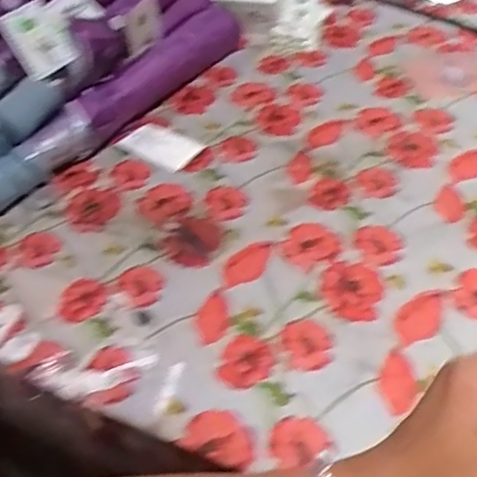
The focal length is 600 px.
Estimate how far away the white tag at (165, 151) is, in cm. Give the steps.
Endpoints: (114, 146), (205, 147)
Real size ~ 8.5 cm
Apparent size = sqrt((205 - 114)**2 + (147 - 146)**2) = 91 px
Depth = focal length * real size / apparent size = 600 * 8.5 / 91 = 56.0 cm
